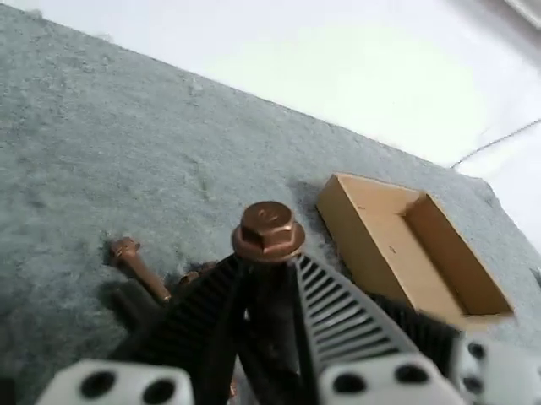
object width the copper bolt seen at (269,230) (cm): 2
the copper bolt seen at (269,230) distance from lens (cm): 11
camera-to-loose bolt seen at (136,264) distance (cm): 24
